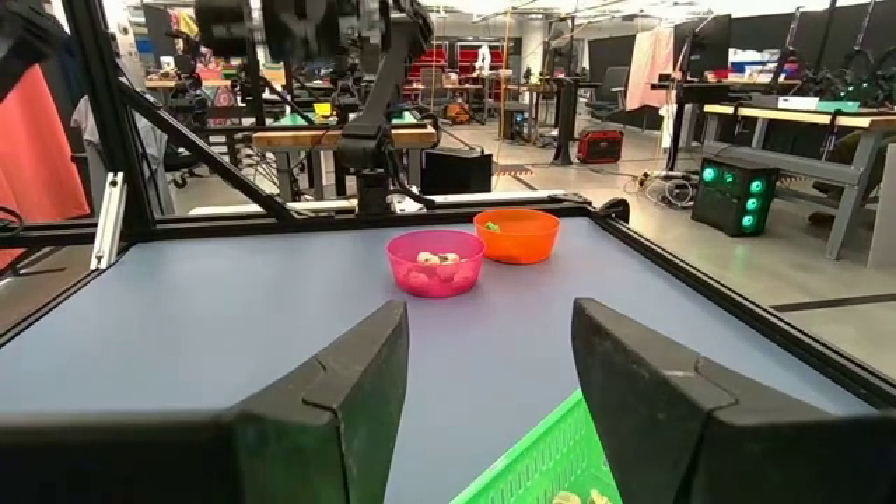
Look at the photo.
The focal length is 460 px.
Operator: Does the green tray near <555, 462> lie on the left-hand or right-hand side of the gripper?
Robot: Right
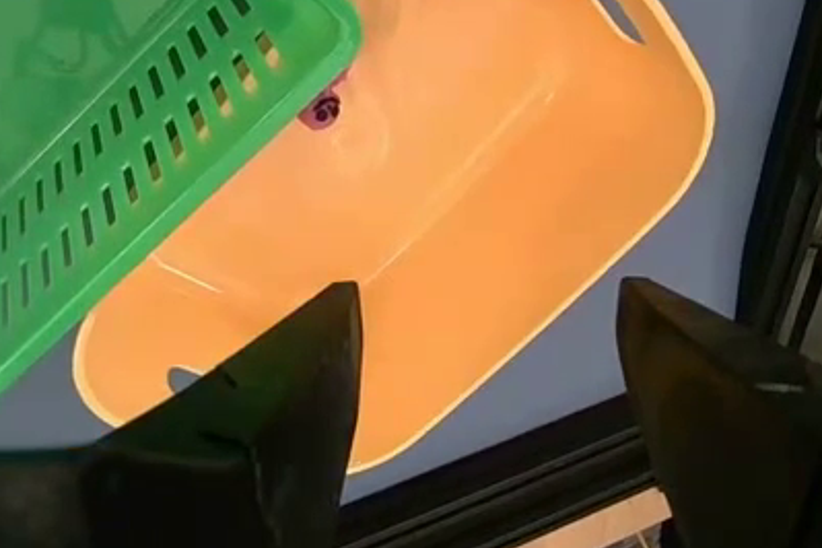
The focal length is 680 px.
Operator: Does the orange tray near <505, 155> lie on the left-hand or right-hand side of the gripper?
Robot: Right
